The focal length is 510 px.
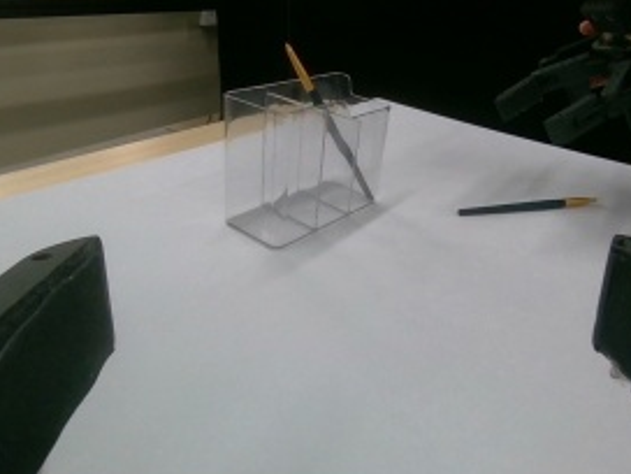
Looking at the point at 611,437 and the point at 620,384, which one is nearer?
the point at 611,437

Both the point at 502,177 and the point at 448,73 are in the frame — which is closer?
the point at 502,177

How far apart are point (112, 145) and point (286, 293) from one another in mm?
1587

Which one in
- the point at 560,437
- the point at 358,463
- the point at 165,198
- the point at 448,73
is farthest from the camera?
the point at 448,73

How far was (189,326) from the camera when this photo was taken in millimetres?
283

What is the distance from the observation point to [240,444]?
0.220 m

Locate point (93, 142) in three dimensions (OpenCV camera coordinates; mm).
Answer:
(-738, -313, 1644)

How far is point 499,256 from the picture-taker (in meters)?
0.377

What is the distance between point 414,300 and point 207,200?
0.634 ft

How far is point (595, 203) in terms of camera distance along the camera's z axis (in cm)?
47.5

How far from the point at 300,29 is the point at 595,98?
3.665 ft

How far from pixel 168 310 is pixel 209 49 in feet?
5.918

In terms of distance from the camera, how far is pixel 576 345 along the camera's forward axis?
11.70 inches

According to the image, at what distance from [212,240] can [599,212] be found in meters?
0.343

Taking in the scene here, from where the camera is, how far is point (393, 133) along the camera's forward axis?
24.03 inches

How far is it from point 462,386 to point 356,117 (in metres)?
0.200

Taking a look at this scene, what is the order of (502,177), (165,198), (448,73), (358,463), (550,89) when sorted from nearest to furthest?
1. (358,463)
2. (165,198)
3. (550,89)
4. (502,177)
5. (448,73)

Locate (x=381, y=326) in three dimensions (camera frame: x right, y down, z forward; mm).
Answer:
(38, 52, 297)

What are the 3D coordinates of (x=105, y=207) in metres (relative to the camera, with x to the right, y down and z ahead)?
(-0.166, -0.023, 0.392)

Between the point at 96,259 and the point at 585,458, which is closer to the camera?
the point at 96,259

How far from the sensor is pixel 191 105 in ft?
6.321

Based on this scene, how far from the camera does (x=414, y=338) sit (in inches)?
11.43

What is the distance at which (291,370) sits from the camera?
261mm
